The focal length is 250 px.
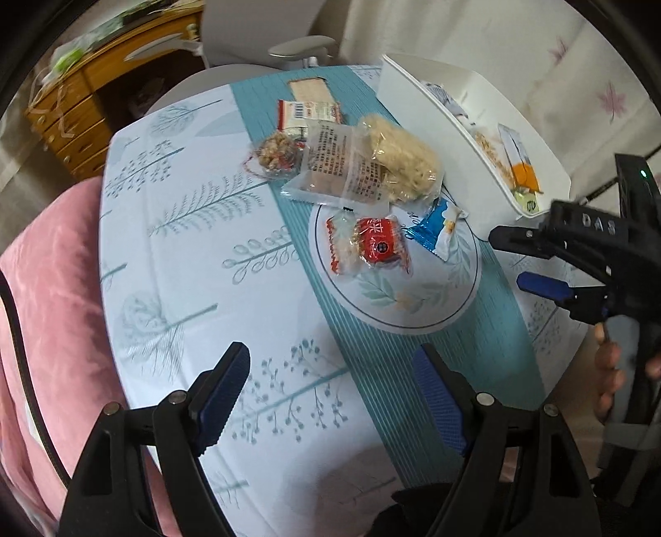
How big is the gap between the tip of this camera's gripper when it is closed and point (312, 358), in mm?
91

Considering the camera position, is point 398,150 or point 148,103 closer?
point 398,150

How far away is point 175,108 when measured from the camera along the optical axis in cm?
28.7

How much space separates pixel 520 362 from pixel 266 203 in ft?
1.16

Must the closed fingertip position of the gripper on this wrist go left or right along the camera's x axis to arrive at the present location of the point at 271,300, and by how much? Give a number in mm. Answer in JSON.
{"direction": "left", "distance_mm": 52}

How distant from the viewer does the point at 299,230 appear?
24.7cm

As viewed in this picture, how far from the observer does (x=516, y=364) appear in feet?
0.78

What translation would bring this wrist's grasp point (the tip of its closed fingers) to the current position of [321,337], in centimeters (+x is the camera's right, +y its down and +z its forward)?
(-0.7, 1.5, 9.0)

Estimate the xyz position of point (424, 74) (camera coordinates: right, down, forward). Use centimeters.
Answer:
(16.5, -36.0, 31.4)

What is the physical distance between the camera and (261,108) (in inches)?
11.74

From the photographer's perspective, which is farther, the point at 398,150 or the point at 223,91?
the point at 223,91

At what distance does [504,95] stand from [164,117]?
0.60m

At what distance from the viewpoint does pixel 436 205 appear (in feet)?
0.82

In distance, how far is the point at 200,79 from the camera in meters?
0.56

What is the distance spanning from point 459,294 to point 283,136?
26.1 centimetres

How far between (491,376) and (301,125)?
371 millimetres

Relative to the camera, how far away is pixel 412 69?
301mm

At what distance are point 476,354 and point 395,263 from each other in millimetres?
134

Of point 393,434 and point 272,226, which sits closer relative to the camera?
point 393,434

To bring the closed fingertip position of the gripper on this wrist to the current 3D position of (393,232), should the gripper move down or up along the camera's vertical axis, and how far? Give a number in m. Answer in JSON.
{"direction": "up", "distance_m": 0.078}

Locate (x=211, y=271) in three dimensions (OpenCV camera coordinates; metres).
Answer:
(-0.112, -0.008, 0.224)

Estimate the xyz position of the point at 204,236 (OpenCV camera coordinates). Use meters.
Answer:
(-0.126, -0.045, 0.233)

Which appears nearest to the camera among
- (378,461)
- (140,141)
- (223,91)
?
(378,461)

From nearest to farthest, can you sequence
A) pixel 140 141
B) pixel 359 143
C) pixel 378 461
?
1. pixel 378 461
2. pixel 359 143
3. pixel 140 141

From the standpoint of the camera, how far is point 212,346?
204 millimetres

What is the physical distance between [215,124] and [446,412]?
392mm

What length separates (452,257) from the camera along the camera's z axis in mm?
263
